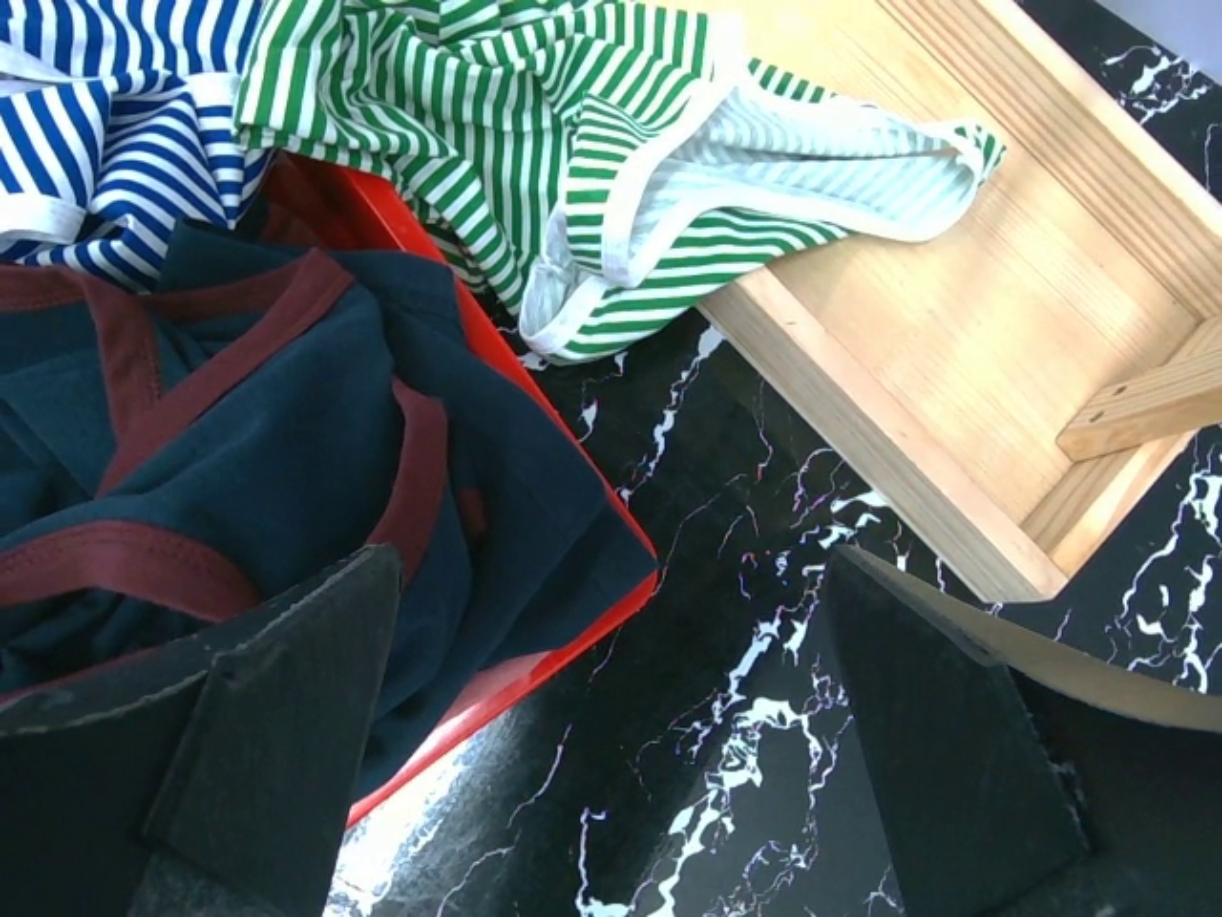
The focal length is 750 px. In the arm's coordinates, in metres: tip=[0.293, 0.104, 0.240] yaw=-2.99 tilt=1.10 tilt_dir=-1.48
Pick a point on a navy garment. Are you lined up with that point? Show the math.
Navy garment: pixel (554, 554)
Spot straight below the gripper: (571, 596)
Gap right in the picture ≈ -0.007 m
Gap up in the picture ≈ 0.012 m
Picture right, in the arm's axes = (cos(yaw), sin(yaw)) = (cos(-2.99), sin(-2.99)) = (-0.989, -0.151)
Picture up, in the arm's axes = (-sin(yaw), cos(yaw)) = (0.151, -0.989)
Move = gap right * picture right + gap up * picture up = -0.007 * (-0.989, -0.151) + 0.012 * (0.151, -0.989) = (0.009, -0.011) m
New position = tip + move = (0.293, 0.104) + (0.009, -0.011) = (0.302, 0.093) m
Distance to move = sqrt(0.009^2 + (-0.011)^2) = 0.014 m
Lined up (within 0.02 m)? 0.014 < 0.02, so yes
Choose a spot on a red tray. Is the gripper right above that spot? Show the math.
Red tray: pixel (354, 211)
Spot straight below the gripper: (571, 596)
Gap right in the picture ≈ -0.095 m
Gap up in the picture ≈ 0.166 m
Picture right, in the arm's axes = (cos(yaw), sin(yaw)) = (cos(-2.99), sin(-2.99)) = (-0.989, -0.151)
Picture up, in the arm's axes = (-sin(yaw), cos(yaw)) = (0.151, -0.989)
Move = gap right * picture right + gap up * picture up = -0.095 * (-0.989, -0.151) + 0.166 * (0.151, -0.989) = (0.119, -0.150) m
New position = tip + move = (0.293, 0.104) + (0.119, -0.150) = (0.412, -0.046) m
Distance to move = sqrt(0.119^2 + (-0.150)^2) = 0.191 m
Lined up (within 0.02 m)? 0.191 >= 0.02, so no
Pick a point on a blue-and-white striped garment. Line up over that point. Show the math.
Blue-and-white striped garment: pixel (121, 151)
Spot straight below the gripper: (571, 596)
Gap right in the picture ≈ -0.166 m
Gap up in the picture ≈ 0.157 m
Picture right, in the arm's axes = (cos(yaw), sin(yaw)) = (cos(-2.99), sin(-2.99)) = (-0.989, -0.151)
Picture up, in the arm's axes = (-sin(yaw), cos(yaw)) = (0.151, -0.989)
Move = gap right * picture right + gap up * picture up = -0.166 * (-0.989, -0.151) + 0.157 * (0.151, -0.989) = (0.188, -0.130) m
New position = tip + move = (0.293, 0.104) + (0.188, -0.130) = (0.481, -0.026) m
Distance to move = sqrt(0.188^2 + (-0.130)^2) = 0.229 m
Already lined up (within 0.02 m)? 0.229 >= 0.02, so no
